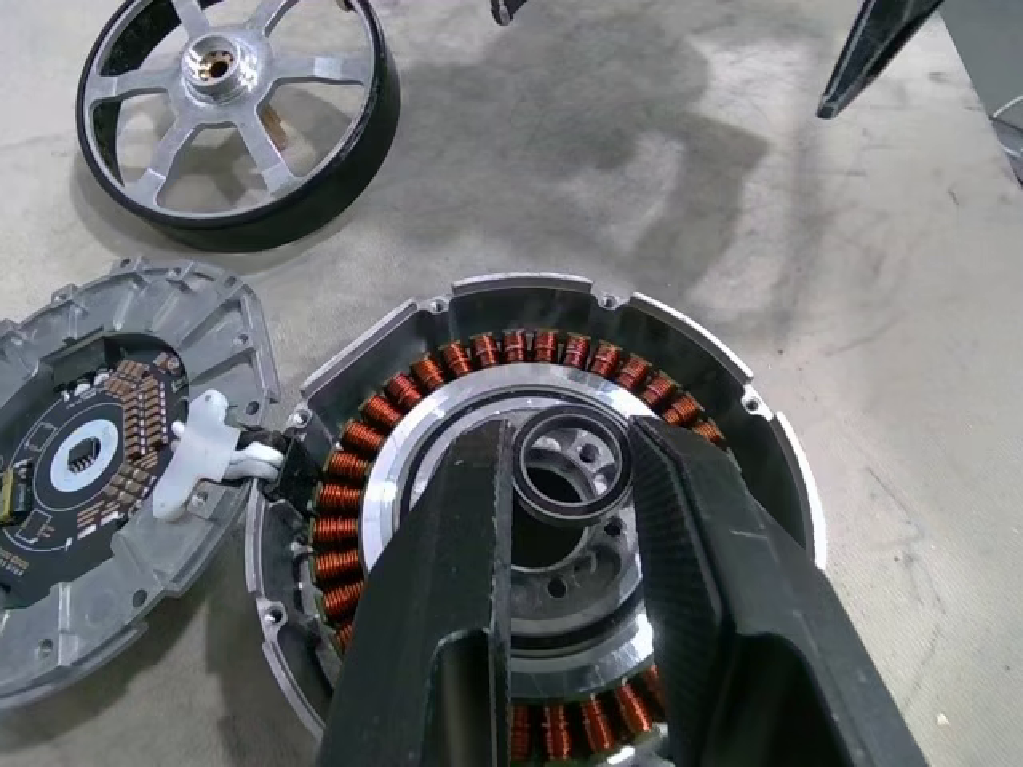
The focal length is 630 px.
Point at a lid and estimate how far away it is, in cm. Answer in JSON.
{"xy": [95, 430], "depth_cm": 13.0}
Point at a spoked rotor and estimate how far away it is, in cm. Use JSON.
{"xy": [242, 122], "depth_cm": 15.7}
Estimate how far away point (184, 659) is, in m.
0.121
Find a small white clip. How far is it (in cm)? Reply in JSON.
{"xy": [210, 456], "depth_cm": 11.0}
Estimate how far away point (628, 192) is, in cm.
18.1
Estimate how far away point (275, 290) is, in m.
0.163
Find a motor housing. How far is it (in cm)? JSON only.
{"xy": [702, 358], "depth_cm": 12.2}
